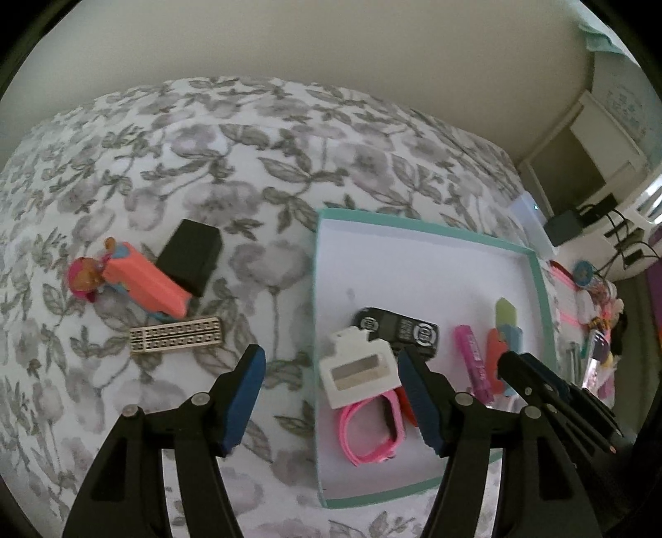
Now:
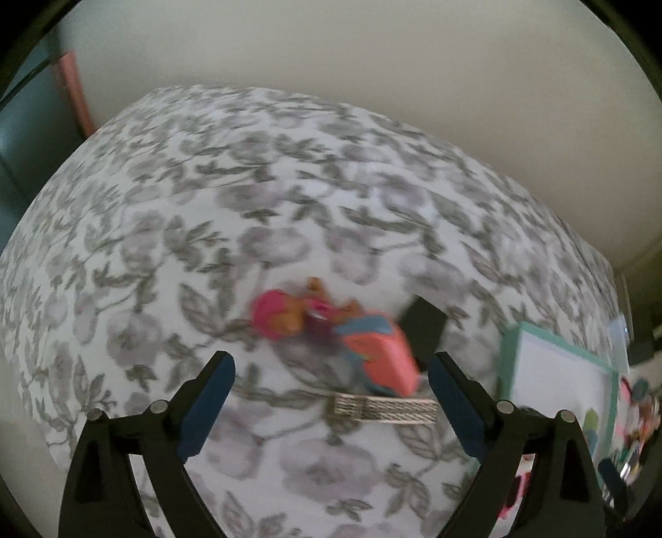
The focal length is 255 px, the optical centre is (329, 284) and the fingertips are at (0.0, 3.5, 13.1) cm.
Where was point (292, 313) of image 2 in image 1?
[84, 270]
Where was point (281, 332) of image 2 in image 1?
[83, 289]
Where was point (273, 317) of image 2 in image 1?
[75, 279]
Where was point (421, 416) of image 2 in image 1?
[205, 337]
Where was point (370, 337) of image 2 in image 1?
[109, 264]
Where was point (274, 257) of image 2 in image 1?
[92, 235]
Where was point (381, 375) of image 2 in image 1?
[146, 301]
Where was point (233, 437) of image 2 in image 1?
[85, 395]
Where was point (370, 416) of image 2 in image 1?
[157, 344]
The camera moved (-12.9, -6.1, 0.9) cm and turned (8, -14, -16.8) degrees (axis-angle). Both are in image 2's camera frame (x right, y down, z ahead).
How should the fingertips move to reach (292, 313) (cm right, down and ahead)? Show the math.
Match in image 1: (84, 270)
Lens distortion: too large to triangulate
Depth by eye ≈ 17.3 cm
Right of the camera = (x − centre x) × depth ÷ focal length = (292 − 329) × 17.3 ÷ 255 = -2.5 cm
Down from the camera = (y − centre y) × depth ÷ focal length = (313 − 284) × 17.3 ÷ 255 = 2.0 cm
Offset = (right, down, depth) − fingertips = (-2.5, 2.0, 17.3) − (0.0, 3.5, 13.1) = (-2.5, -1.5, 4.2) cm
Would the fingertips close on that exact spot? no
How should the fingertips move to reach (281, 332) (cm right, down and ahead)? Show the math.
Match in image 1: (83, 289)
Lens distortion: too large to triangulate
Depth by eye ≈ 17.1 cm
Right of the camera = (x − centre x) × depth ÷ focal length = (281 − 329) × 17.1 ÷ 255 = -3.2 cm
Down from the camera = (y − centre y) × depth ÷ focal length = (332 − 284) × 17.1 ÷ 255 = 3.2 cm
Offset = (right, down, depth) − fingertips = (-3.2, 3.2, 17.1) − (0.0, 3.5, 13.1) = (-3.2, -0.3, 4.0) cm
Would the fingertips close on that exact spot? no
